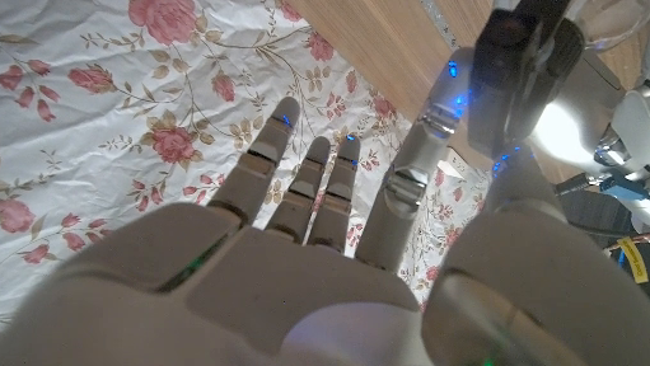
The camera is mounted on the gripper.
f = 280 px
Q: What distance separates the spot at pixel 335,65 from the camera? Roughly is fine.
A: 606 millimeters
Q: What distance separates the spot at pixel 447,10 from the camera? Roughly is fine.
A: 364 millimeters
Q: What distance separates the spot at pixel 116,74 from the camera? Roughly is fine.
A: 423 millimeters
